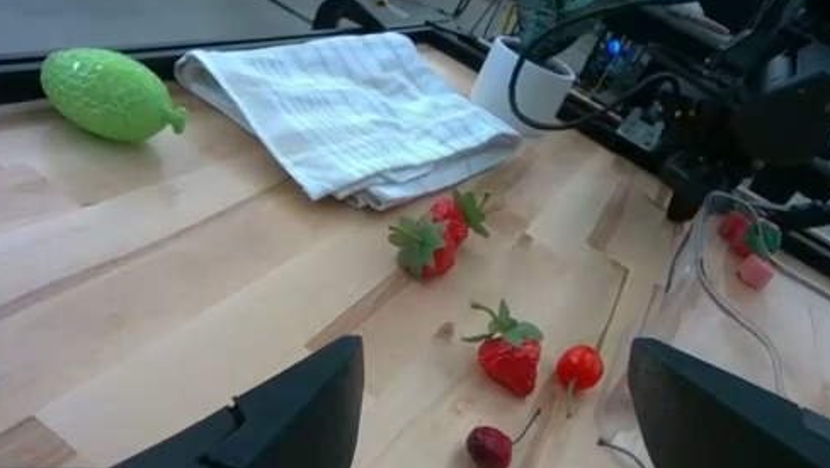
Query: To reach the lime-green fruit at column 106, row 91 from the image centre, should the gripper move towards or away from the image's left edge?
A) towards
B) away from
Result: A)
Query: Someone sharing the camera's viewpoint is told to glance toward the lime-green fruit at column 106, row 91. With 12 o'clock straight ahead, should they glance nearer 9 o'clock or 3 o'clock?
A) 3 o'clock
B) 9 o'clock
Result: B)
